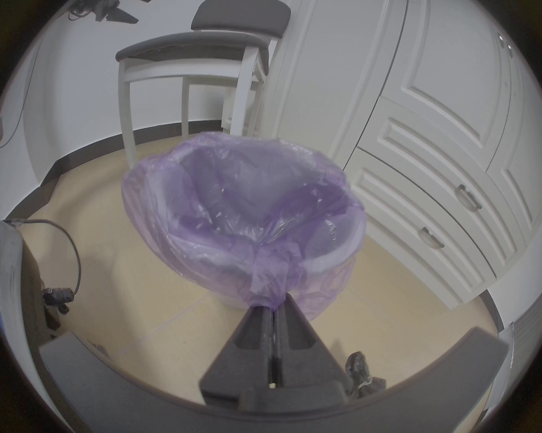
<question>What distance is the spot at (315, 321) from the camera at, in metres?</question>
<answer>About 0.265m from the camera.</answer>
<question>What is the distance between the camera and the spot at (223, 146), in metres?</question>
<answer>I'd say 0.186m.</answer>
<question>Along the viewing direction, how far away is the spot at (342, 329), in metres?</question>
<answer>It's roughly 0.257m from the lens.</answer>
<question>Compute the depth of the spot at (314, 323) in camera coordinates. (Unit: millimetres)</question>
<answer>263mm or so.</answer>
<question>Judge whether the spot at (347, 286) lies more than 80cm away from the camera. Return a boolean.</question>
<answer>false</answer>
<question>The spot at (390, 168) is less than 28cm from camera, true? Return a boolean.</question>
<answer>false</answer>
